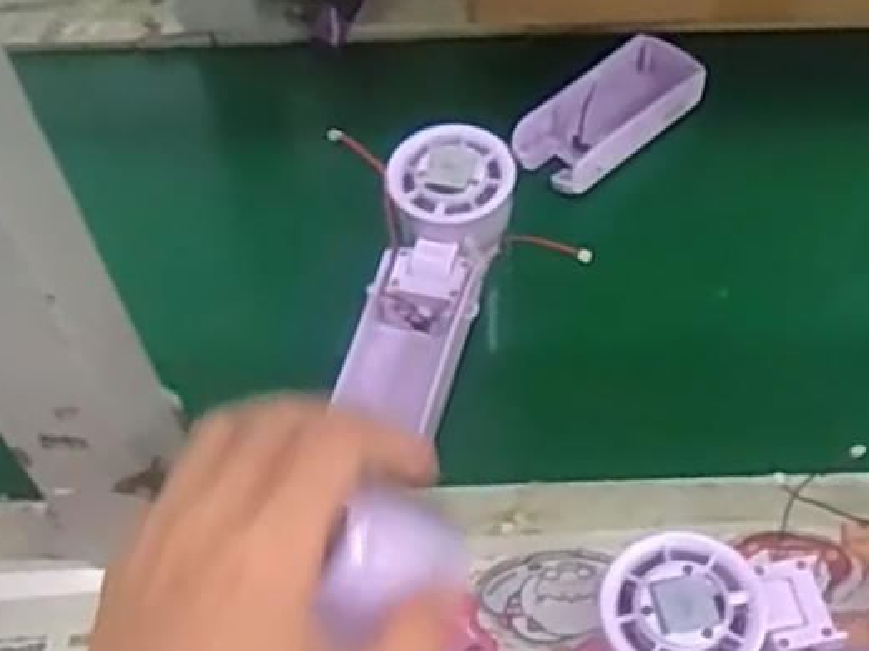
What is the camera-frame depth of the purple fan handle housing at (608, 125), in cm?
63.8
